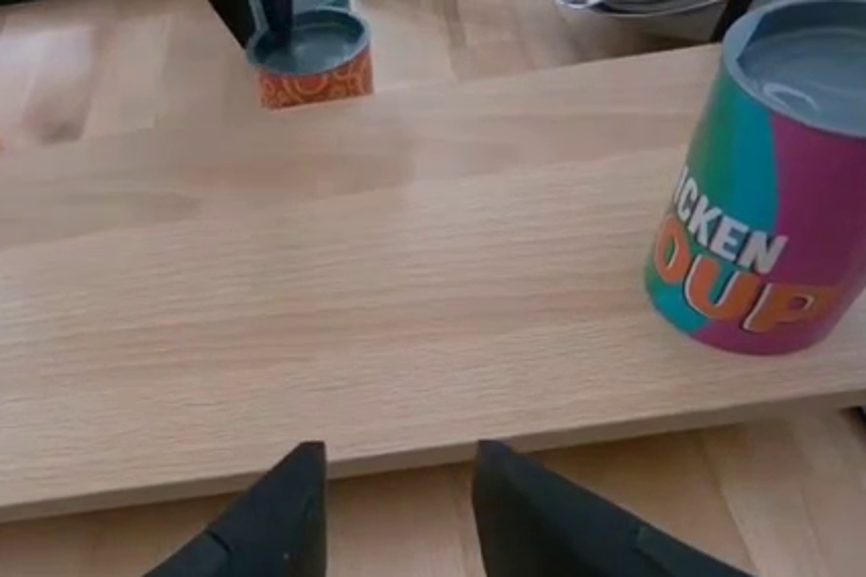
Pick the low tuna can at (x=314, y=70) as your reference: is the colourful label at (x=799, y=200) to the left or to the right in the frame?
right
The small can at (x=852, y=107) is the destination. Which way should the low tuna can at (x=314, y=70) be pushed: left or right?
right
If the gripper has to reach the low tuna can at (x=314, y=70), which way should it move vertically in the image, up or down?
up
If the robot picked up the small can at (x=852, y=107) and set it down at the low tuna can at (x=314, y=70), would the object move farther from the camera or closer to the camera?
farther
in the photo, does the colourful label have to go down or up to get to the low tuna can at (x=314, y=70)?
up
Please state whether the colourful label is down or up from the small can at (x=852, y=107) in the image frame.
down
